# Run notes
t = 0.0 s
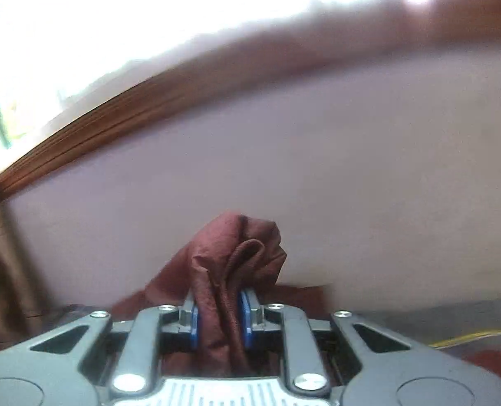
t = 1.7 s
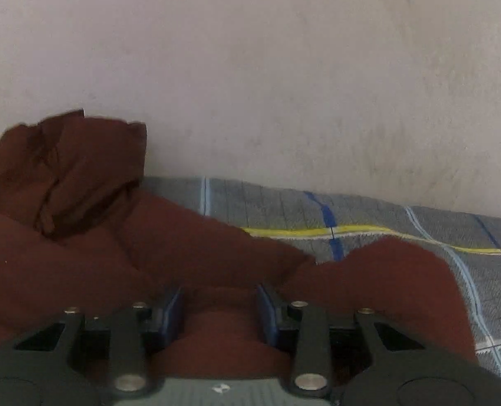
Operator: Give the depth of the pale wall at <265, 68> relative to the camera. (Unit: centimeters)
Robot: about 30.0 centimetres
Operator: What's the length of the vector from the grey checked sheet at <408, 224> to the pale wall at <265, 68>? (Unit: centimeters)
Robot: about 22.8 centimetres
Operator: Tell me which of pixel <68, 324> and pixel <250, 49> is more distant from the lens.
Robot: pixel <250, 49>
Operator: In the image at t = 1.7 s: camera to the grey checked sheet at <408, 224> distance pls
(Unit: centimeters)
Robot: about 32.2 centimetres
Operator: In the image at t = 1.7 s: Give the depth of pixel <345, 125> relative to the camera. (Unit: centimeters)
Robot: about 32.5 centimetres
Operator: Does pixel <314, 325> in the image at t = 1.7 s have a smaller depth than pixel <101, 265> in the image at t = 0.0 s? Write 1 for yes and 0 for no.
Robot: 1
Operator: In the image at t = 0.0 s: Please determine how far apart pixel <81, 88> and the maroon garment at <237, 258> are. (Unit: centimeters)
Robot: about 61.7 centimetres
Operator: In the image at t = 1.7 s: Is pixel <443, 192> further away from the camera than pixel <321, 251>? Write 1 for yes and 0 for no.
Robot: 1
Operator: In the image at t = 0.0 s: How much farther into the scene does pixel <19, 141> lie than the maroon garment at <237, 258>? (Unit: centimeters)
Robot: about 54.8 centimetres
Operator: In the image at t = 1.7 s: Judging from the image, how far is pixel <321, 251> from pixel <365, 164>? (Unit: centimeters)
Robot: about 13.4 centimetres
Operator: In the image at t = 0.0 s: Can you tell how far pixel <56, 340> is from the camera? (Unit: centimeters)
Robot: about 6.7 centimetres
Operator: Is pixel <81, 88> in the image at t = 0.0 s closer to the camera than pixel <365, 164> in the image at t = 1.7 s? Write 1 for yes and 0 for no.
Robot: 0
